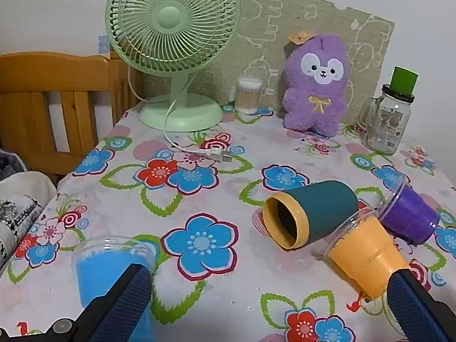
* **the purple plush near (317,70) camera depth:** 542 mm
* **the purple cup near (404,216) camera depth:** 339 mm
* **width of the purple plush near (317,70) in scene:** 122 mm
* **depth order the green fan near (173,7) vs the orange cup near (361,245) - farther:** The green fan
